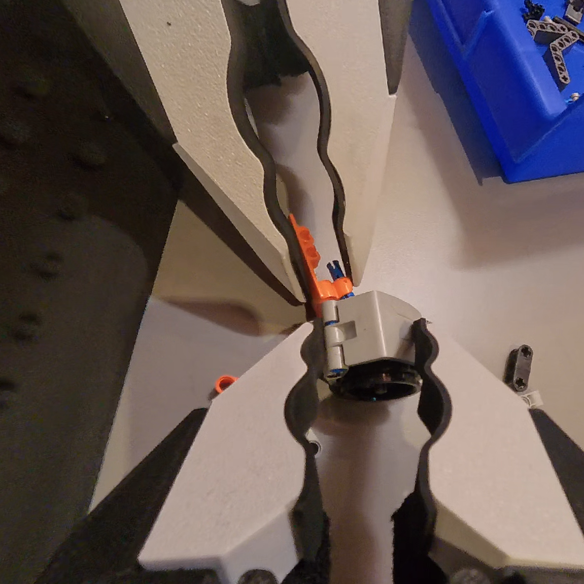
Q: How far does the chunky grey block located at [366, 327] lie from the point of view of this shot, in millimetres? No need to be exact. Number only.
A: 135
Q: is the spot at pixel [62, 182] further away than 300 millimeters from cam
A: no
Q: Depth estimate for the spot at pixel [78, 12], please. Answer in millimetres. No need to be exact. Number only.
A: 129
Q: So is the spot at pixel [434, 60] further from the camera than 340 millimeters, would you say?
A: no
